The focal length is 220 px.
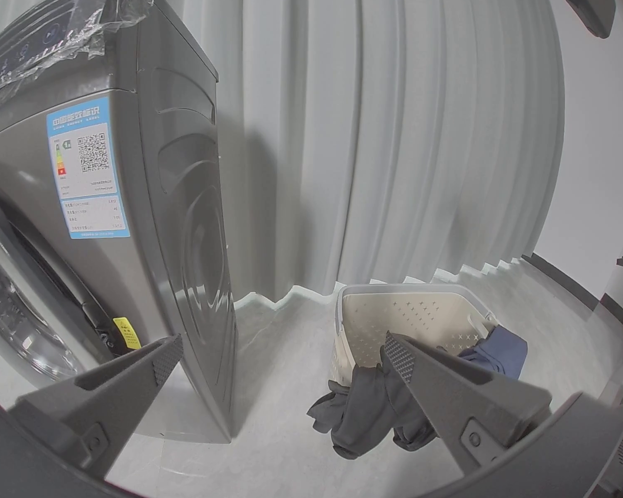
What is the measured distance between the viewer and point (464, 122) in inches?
28.98

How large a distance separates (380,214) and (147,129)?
803 mm

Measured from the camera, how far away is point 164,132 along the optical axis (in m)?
0.17

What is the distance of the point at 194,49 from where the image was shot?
0.676 feet

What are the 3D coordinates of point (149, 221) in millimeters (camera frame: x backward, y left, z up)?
(-151, 136, 21)

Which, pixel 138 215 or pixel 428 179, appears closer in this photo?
pixel 138 215

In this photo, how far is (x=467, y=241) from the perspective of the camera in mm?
1068

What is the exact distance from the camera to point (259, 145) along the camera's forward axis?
24.86 inches

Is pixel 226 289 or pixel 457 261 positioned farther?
pixel 457 261

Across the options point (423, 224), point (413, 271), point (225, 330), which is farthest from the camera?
point (413, 271)

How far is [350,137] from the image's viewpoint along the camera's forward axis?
645mm

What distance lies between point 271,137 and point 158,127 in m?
0.51

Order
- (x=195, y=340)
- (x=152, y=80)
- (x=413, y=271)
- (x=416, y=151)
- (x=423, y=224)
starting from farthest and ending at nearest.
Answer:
(x=413, y=271), (x=423, y=224), (x=416, y=151), (x=195, y=340), (x=152, y=80)

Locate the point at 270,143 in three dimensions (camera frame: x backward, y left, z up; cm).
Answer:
(-61.1, 12.1, 32.7)

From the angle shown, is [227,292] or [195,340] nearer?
[195,340]

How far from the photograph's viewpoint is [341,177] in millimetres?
719

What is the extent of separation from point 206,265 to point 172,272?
0.15 metres

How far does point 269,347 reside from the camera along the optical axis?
0.72 metres

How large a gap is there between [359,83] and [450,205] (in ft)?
2.21

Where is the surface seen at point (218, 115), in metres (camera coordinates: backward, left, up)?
(-0.534, 0.269, 0.401)

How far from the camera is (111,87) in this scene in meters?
0.08

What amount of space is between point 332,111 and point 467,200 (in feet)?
2.75

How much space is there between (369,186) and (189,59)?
71.0cm
